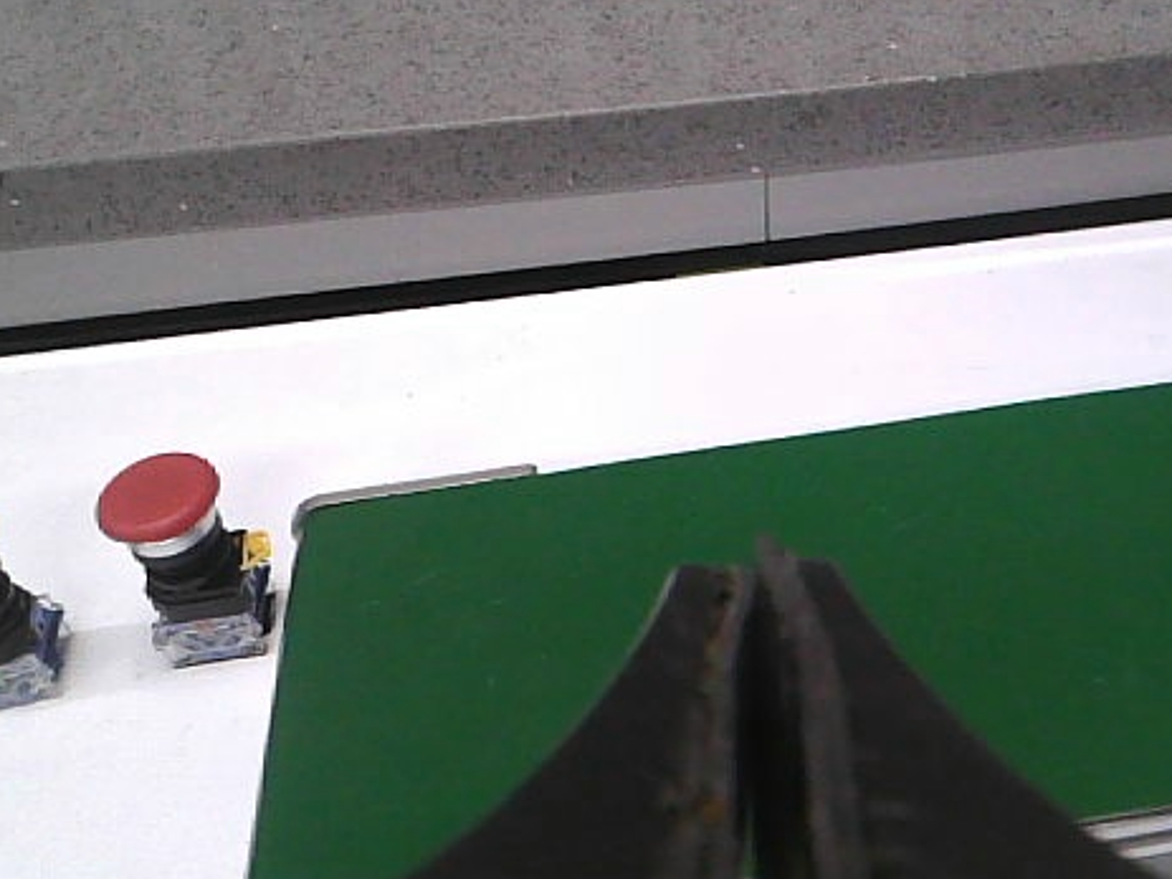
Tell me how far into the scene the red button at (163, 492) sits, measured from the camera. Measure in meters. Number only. 0.409
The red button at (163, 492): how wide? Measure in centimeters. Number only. 3.8
